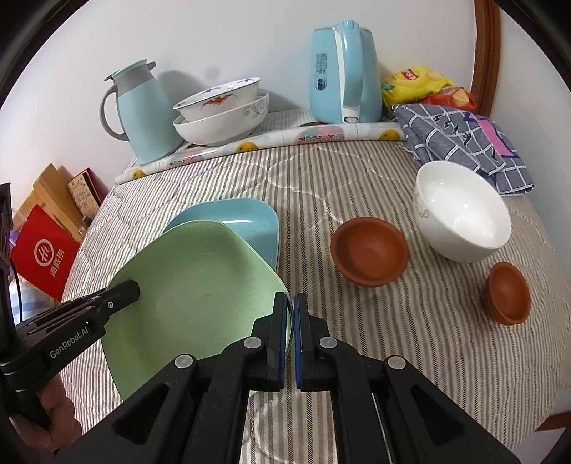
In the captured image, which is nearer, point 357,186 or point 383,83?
point 357,186

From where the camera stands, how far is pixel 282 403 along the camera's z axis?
14.3 cm

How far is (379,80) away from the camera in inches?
11.99

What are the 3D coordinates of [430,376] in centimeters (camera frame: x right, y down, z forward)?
(12.1, 11.4, 13.4)

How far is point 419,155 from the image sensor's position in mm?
272

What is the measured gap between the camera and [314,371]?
67mm

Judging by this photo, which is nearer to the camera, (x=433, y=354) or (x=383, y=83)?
(x=433, y=354)

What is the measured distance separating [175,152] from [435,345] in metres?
0.507

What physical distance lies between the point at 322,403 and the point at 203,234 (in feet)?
0.528

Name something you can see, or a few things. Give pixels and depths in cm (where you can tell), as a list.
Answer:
- checked cloth (464, 139): 25.4 cm
- large brown bowl (369, 255): 20.5 cm
- small brown bowl (508, 293)
- teal thermos jug (142, 111): 31.0 cm
- blue kettle (342, 71)
- fruit-print mat (285, 137): 33.0 cm

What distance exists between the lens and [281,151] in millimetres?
338

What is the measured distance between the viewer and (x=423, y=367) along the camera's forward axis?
140mm

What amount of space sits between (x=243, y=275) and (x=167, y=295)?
0.211ft

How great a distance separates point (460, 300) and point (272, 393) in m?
0.198

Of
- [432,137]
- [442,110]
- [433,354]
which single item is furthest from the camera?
[442,110]

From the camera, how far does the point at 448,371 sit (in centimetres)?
13.2

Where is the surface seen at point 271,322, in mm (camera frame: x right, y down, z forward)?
(-8, 35, 92)

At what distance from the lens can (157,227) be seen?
280 mm
